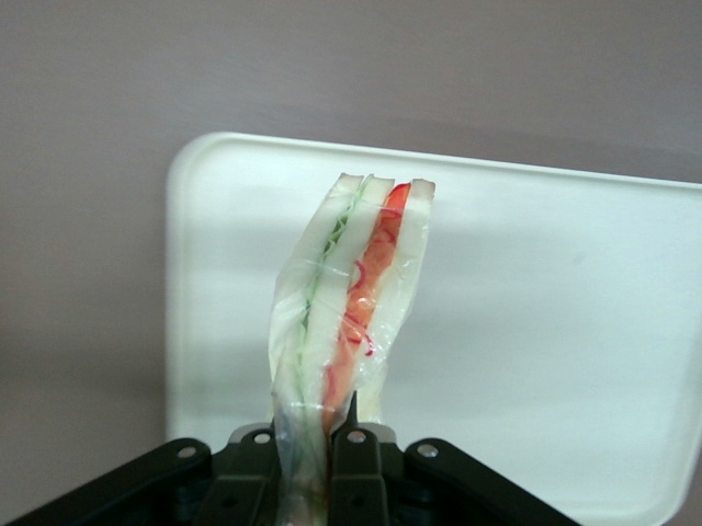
Work out how far the sandwich near (351, 297) is from the camera's viewpoint. Give it in millimetres. Reply in plain English.
It's roughly 134 mm from the lens.
Range to point (509, 167)? Give it in millimetres. Reply in plain English.
267 mm, roughly.
which is deeper point (659, 321) or point (504, 80)
Reply in plain English.
Point (659, 321) lies farther out.
Compared with point (436, 244), is point (306, 423) closer to the camera? True or false?
true
i need the depth for point (97, 219)
Give it in millimetres. Reply in plain English.
It's roughly 255 mm from the lens.
what is distance of point (314, 71) to the camera
Give it in millimetres. Reply in plain English.
The camera is 248 mm from point (314, 71).
